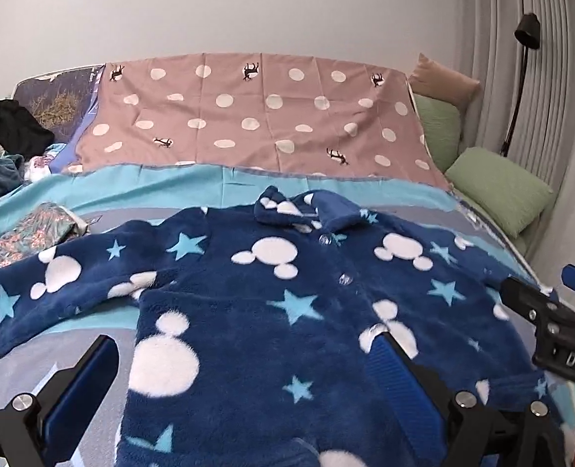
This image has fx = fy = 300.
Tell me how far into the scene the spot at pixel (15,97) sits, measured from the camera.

around 0.914 meters

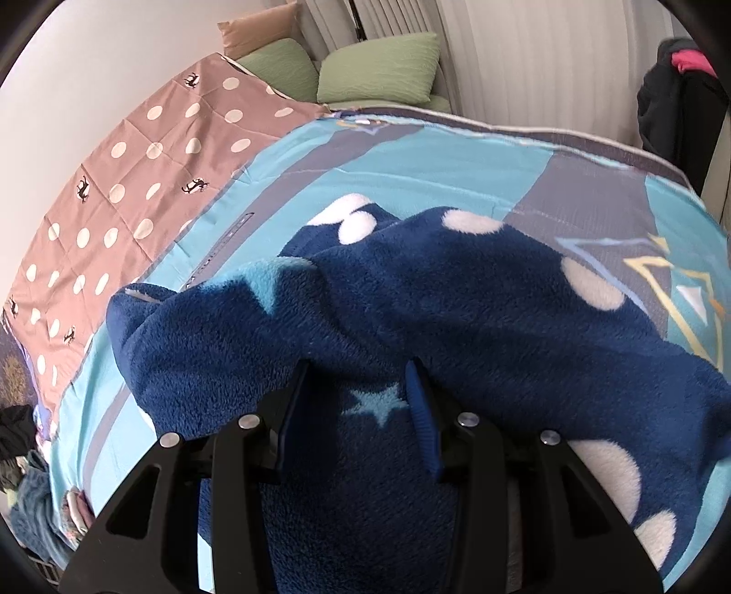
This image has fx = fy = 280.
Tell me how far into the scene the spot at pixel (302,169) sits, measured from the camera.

around 0.440 meters

